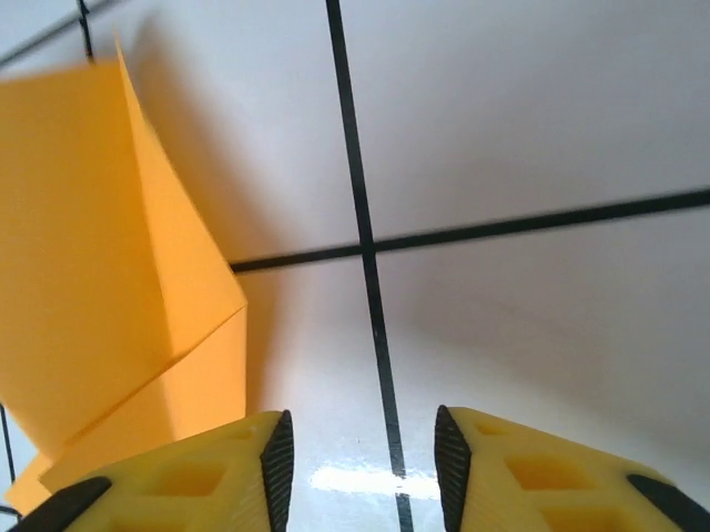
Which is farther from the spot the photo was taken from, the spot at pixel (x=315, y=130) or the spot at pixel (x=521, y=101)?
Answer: the spot at pixel (x=315, y=130)
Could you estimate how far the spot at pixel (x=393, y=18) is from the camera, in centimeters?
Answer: 11.1 centimeters
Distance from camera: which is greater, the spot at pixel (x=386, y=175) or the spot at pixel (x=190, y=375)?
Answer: the spot at pixel (x=190, y=375)
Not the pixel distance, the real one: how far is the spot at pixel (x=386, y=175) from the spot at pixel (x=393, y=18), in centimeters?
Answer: 4.0 centimeters
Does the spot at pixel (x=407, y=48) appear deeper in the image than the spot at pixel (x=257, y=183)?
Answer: no
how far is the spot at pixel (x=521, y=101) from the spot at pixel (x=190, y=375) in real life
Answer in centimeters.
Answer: 12.8 centimeters
